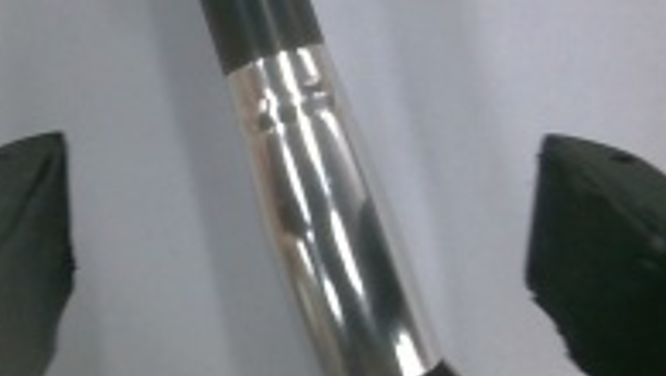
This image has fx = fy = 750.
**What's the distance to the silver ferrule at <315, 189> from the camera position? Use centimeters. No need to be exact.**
11 centimeters

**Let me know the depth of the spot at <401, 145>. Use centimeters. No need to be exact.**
18 centimeters

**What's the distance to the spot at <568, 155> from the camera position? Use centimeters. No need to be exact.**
9 centimeters

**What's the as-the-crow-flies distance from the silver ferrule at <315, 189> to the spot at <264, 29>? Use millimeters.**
25 millimeters

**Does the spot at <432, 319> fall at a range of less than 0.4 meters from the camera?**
yes

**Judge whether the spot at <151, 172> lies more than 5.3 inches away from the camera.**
yes

